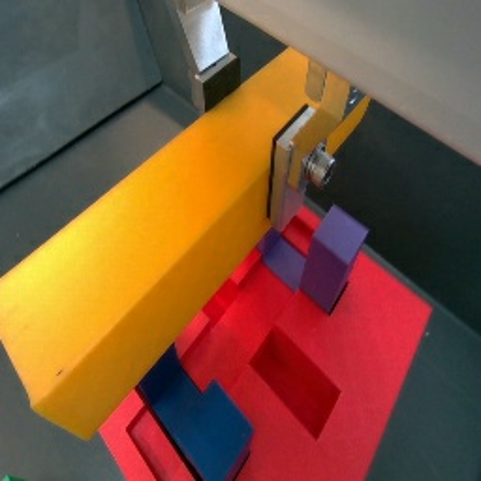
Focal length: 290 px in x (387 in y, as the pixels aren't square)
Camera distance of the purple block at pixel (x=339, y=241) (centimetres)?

approximately 21.1 centimetres

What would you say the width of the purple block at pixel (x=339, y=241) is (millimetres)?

approximately 32 millimetres

